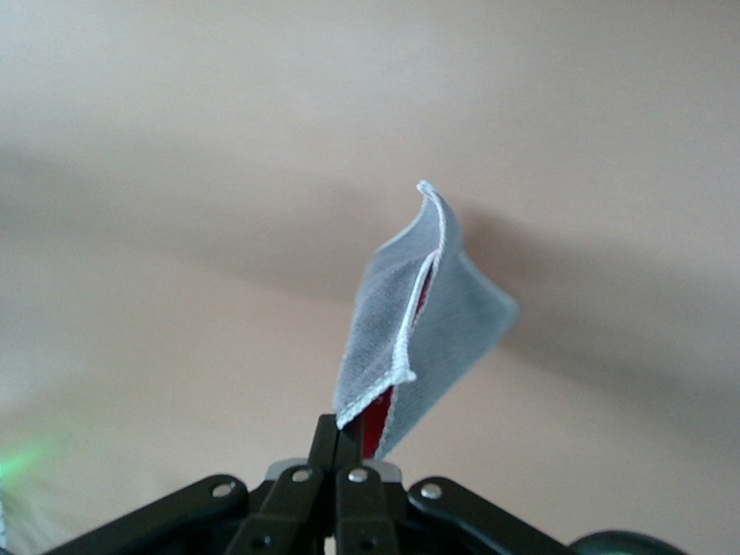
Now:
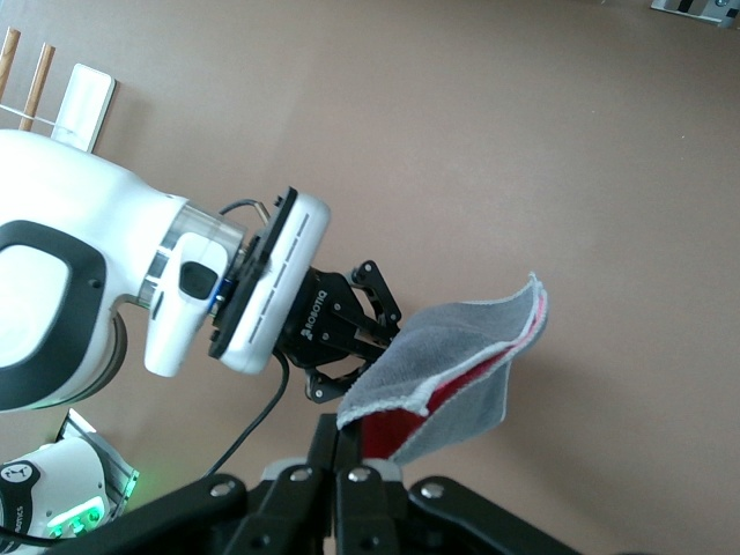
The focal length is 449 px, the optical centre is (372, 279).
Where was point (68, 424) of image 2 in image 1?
out of view
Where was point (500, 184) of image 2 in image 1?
[199, 77]
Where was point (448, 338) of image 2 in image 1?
moved
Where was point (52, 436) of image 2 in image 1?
out of view
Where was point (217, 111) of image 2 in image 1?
out of view
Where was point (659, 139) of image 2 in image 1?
out of view
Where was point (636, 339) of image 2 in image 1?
[369, 223]
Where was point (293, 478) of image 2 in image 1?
on the gripper
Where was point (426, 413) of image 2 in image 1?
moved
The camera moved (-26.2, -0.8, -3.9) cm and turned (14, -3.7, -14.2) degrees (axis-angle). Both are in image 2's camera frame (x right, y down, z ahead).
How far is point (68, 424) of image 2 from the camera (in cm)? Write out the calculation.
In image 1: out of view, so can't triangulate
Depth by eye: about 81.2 cm
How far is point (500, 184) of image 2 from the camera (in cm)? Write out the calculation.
In image 1: (199, 77)
Lens distortion: small
Corrected for the turn = (199, 77) rotated by (-14, 3.7, 14.2) degrees = (280, 171)
Shift in x = 280 - 500 = -220 px
Pixels from centre = 280 - 372 = -92 px
Depth = (focal length * move right - pixels from centre * move ahead) / shift = (449 * (-26.2) - (-92) * (-3.9)) / (-220) = (-11763.8 - 358.8) / (-220) = -12122.6 / (-220) = 55.1 cm
